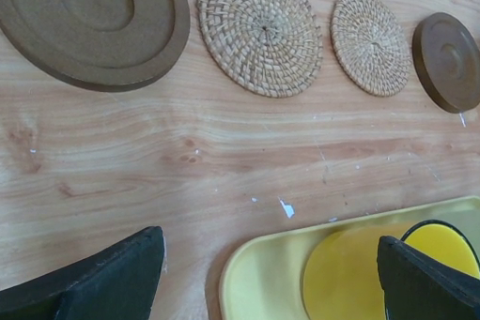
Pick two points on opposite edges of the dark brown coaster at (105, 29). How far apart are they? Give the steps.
Actual size ~ 10.3 cm
Edge pixels: (2, 28), (189, 28)
Apparent size = 189 - 2 = 187 px
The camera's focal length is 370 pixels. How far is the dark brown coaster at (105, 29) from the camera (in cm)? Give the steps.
Distance = focal length * actual size / apparent size = 370 * 10.3 / 187 = 20.4 cm
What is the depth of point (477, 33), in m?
0.440
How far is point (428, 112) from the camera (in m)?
0.370
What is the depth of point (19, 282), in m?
0.183
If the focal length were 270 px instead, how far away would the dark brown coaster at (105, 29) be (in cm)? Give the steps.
Distance = focal length * actual size / apparent size = 270 * 10.3 / 187 = 14.9 cm
